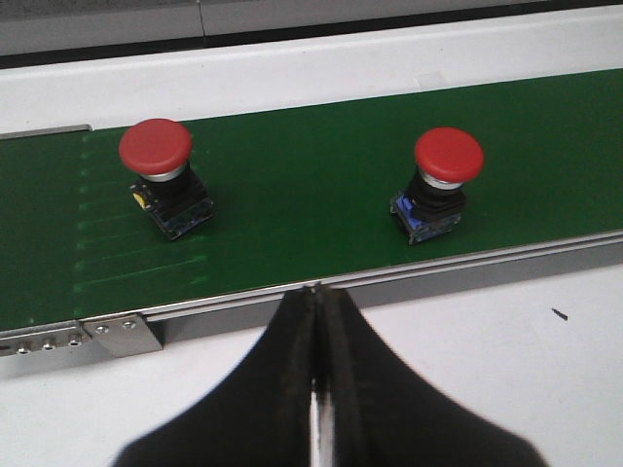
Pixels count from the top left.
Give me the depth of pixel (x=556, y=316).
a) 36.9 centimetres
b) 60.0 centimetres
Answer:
a
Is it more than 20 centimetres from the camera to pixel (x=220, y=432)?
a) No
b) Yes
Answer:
a
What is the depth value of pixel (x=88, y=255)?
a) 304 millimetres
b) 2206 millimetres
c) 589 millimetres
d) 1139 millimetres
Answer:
a
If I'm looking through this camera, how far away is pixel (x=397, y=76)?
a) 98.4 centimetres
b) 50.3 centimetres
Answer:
b
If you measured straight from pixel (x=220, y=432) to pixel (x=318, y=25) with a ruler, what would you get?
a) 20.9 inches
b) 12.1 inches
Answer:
a
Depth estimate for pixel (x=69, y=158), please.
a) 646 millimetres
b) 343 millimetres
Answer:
b
